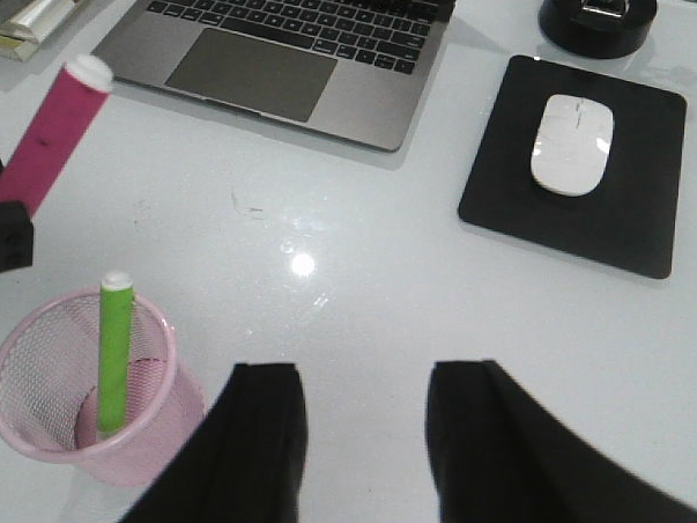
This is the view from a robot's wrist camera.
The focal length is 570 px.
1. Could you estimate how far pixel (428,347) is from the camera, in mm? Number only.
397
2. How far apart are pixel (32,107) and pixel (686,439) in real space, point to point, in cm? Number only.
57.2
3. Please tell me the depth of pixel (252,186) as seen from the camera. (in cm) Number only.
46.6
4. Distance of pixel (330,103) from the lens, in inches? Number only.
19.7
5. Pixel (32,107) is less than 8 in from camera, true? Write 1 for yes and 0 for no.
0
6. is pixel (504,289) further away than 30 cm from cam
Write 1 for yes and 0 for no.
1
